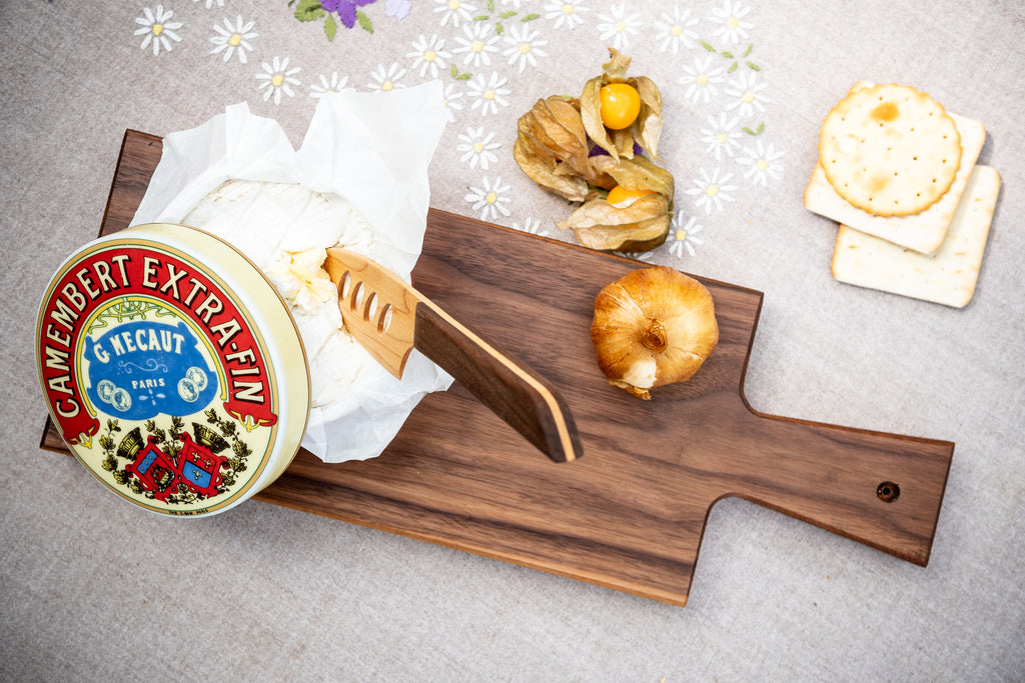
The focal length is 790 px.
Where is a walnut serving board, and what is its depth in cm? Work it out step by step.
Pixel: (621, 432)
Endpoints: (103, 229), (934, 524)
Size in pixels = √((934 - 103)² + (524 - 229)²) = 882 px
Actual size ≈ 39.3 cm
Distance = focal length · actual size / size in pixels = 790 · 39.3 / 882 = 35.2 cm
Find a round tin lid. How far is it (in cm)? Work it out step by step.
Pixel: (171, 369)
Endpoints: (91, 244), (253, 492)
Size in pixels = √((253 - 91)² + (492 - 244)²) = 296 px
Actual size ≈ 10.9 cm
Distance = focal length · actual size / size in pixels = 790 · 10.9 / 296 = 29.1 cm
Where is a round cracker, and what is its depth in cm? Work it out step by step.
Pixel: (890, 150)
Endpoints: (821, 132), (957, 167)
Size in pixels = √((957 - 821)² + (167 - 132)²) = 140 px
Actual size ≈ 6.8 cm
Distance = focal length · actual size / size in pixels = 790 · 6.8 / 140 = 38.4 cm
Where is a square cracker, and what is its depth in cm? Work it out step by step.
Pixel: (911, 225)
Endpoints: (805, 207), (971, 174)
Size in pixels = √((971 - 805)² + (207 - 174)²) = 169 px
Actual size ≈ 8.2 cm
Distance = focal length · actual size / size in pixels = 790 · 8.2 / 169 = 38.3 cm
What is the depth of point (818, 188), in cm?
38.4
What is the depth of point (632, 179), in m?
0.362
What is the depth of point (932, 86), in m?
0.392
